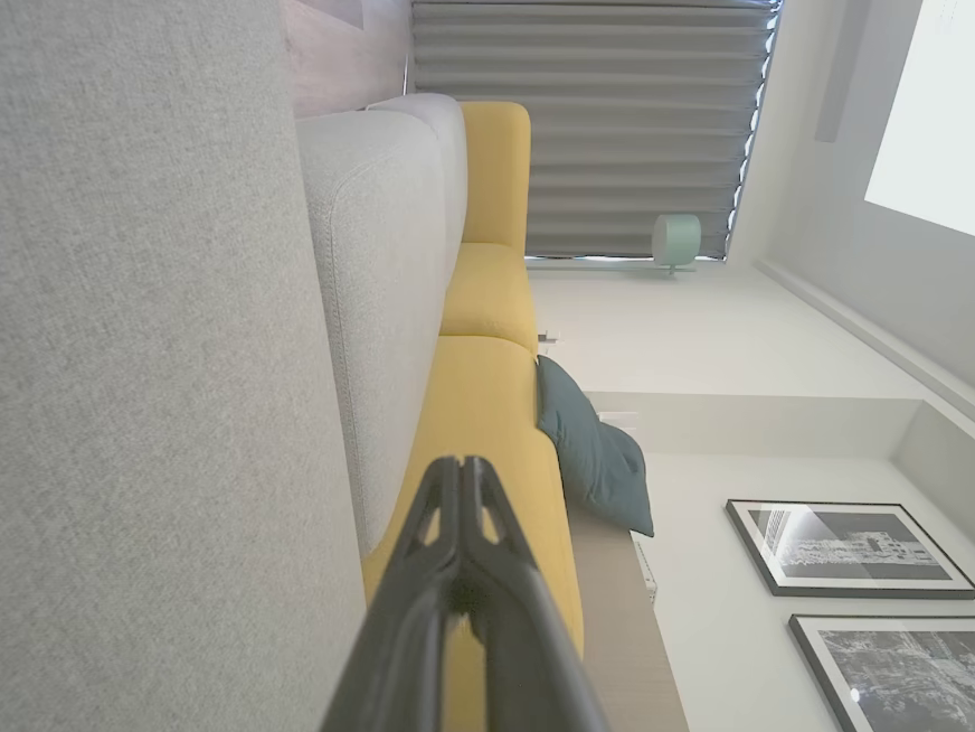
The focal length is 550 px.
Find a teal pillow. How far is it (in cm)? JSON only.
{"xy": [595, 453], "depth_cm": 139.8}
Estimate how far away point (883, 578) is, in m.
1.587
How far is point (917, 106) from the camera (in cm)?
229.9
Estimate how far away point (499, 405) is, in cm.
135.0
